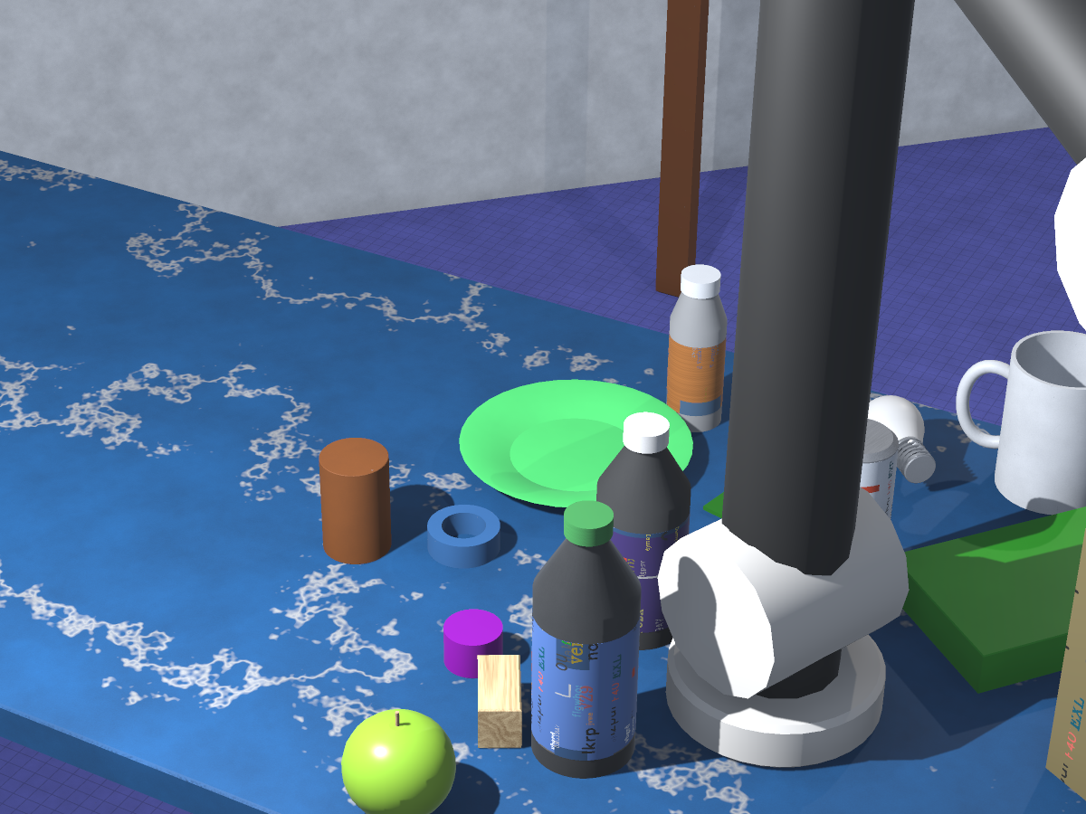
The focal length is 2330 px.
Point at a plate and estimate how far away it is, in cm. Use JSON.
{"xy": [558, 438], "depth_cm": 179.6}
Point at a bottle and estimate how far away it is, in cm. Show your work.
Location: (697, 349)
Opposite edges: (692, 431), (701, 265)
Apparent span = √((701 - 692)² + (431 - 265)²) = 166 px
Physical span ≈ 13.4 cm
Depth = focal length × physical span / apparent span = 2330 × 13.4 / 166 = 188.1 cm
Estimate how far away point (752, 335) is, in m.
1.36
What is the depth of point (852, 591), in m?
1.45
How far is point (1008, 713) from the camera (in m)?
1.53
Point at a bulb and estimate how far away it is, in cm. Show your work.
Location: (908, 434)
Opposite edges: (882, 396), (930, 476)
Apparent span = √((930 - 882)² + (476 - 396)²) = 93 px
Physical span ≈ 7.3 cm
Depth = focal length × physical span / apparent span = 2330 × 7.3 / 93 = 182.9 cm
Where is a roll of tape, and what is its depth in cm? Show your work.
Location: (463, 547)
Opposite edges: (427, 536), (500, 536)
Apparent span = 500 - 427 = 73 px
Physical span ≈ 5.2 cm
Depth = focal length × physical span / apparent span = 2330 × 5.2 / 73 = 166.0 cm
